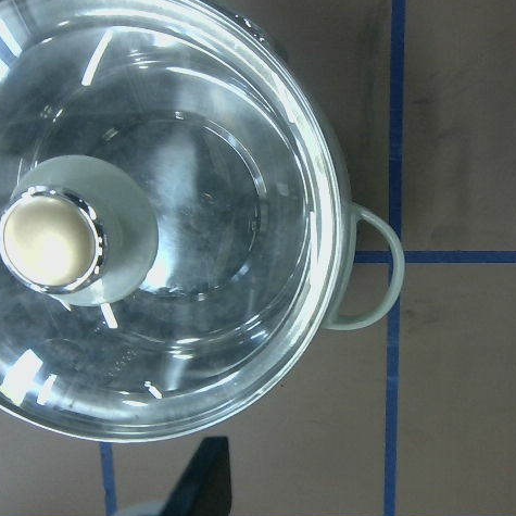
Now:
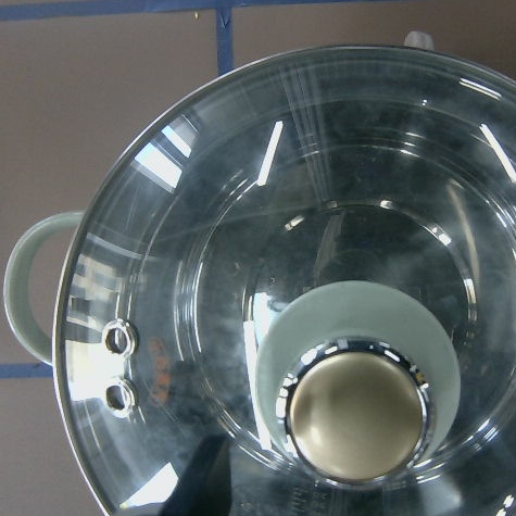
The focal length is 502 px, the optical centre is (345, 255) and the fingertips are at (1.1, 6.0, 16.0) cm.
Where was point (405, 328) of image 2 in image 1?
[97, 184]
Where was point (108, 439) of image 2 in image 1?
out of view
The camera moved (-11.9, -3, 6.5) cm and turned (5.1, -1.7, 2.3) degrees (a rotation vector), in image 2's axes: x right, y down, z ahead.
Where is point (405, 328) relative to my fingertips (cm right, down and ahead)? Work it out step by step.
Same point in image 1: (97, 184)
Lens distortion: small
Without the rotation = (97, 184) rotated by (-5.1, 1.7, -2.3) degrees = (115, 239)
Shift in x = 115 - 405 = -290 px
Pixels from centre = 115 - 345 = -230 px
Depth = (focal length · move right - pixels from centre · move ahead) / shift = (502 · (-11.9) - (-230) · 6.5) / (-290) = (-5973.8 - (-1495)) / (-290) = -4478.8 / (-290) = 15.4 cm
Right of the camera = (x - centre x) · depth / focal length = (405 - 345) · 15.4 / 502 = 1.8 cm
Down from the camera = (y - centre y) · depth / focal length = (328 - 255) · 15.4 / 502 = 2.2 cm
From the fingertips = (right, down, depth) - fingertips = (1.8, 2.2, 15.4) - (1.1, 6.0, 16.0) = (0.7, -3.8, -0.6) cm
Between the fingers? no
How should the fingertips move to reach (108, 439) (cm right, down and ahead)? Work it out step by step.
Same point in image 1: out of view, so can't triangulate
Estimated depth ≈ 20.0 cm
Right of the camera = (x - centre x) · depth / focal length = (108 - 345) · 20.0 / 502 = -9.4 cm
Down from the camera = (y - centre y) · depth / focal length = (439 - 255) · 20.0 / 502 = 7.3 cm
From the fingertips = (right, down, depth) - fingertips = (-9.4, 7.3, 20.0) - (1.1, 6.0, 16.0) = (-10.5, 1.3, 4.0) cm
Between the fingers? no
